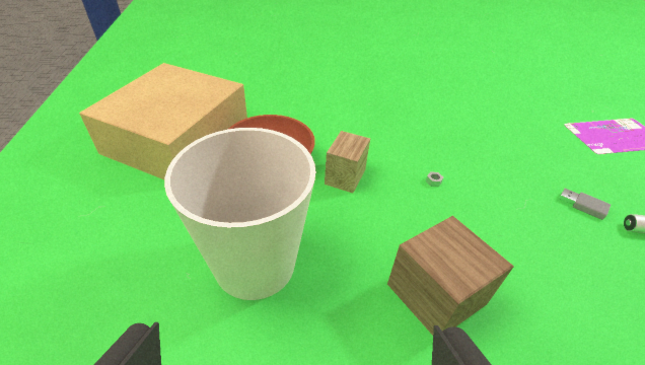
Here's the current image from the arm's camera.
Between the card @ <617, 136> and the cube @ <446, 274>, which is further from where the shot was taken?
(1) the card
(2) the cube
1
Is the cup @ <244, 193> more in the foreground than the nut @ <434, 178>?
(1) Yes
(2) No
1
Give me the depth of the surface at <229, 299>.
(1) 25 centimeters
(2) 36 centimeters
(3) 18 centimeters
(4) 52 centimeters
1
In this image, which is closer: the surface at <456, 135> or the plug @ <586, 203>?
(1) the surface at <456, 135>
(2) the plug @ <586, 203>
2
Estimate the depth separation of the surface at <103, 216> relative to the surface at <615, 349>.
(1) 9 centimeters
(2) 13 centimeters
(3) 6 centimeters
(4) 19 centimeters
3
